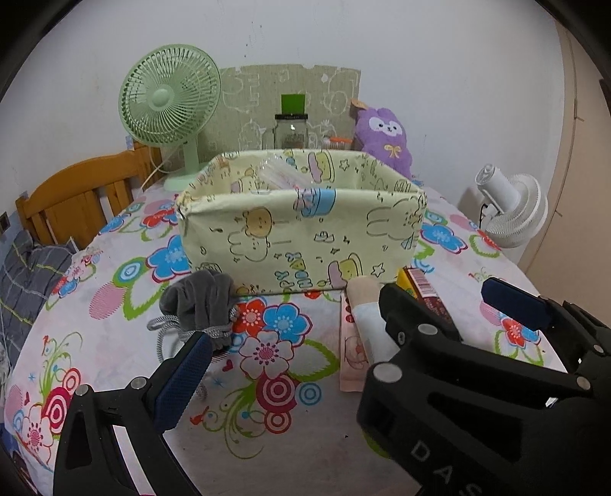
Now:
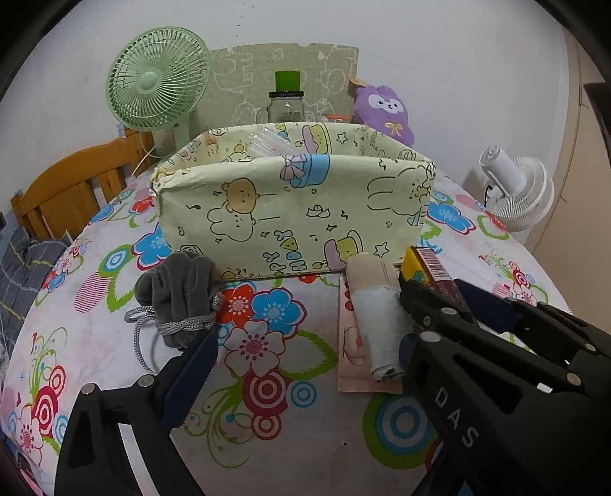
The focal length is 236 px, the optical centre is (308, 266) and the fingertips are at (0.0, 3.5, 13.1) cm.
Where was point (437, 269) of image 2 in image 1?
[426, 287]
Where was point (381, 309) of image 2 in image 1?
[377, 321]
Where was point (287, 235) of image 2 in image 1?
[297, 256]
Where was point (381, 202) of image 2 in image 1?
[378, 228]
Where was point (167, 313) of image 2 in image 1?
[190, 322]
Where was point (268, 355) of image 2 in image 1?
[279, 361]
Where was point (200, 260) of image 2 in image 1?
[221, 277]
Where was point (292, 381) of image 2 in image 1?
[300, 382]
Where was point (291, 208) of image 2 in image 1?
[301, 234]
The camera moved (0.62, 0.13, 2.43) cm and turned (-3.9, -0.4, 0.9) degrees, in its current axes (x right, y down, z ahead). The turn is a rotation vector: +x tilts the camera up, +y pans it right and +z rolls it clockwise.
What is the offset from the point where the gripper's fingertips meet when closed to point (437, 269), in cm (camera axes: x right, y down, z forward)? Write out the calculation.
Match in image 1: (426, 287)
Lens distortion: too large to triangulate
Depth ≈ 12.5 cm
Right of the camera ≈ 7.7 cm
Down from the camera ≈ 0.2 cm
From the fingertips = (right, down, depth) − fingertips = (7.7, 0.2, 12.5) − (0.0, 3.5, 13.1) = (7.7, -3.3, -0.6) cm
Would the fingertips close on that exact spot? no
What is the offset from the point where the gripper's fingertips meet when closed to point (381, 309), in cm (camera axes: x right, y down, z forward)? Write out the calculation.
Match in image 1: (377, 321)
Lens distortion: small
Corrected for the turn = (377, 321) rotated by (3.9, 0.4, -0.9) degrees = (379, 303)
Disparity in y = 303 − 309 = -6 px, too small to triangulate
Depth ≈ 13.5 cm
Right of the camera ≈ 4.4 cm
Down from the camera ≈ 2.6 cm
From the fingertips = (right, down, depth) − fingertips = (4.4, 2.6, 13.5) − (0.0, 3.5, 13.1) = (4.4, -0.9, 0.4) cm
Would the fingertips close on that exact spot? maybe
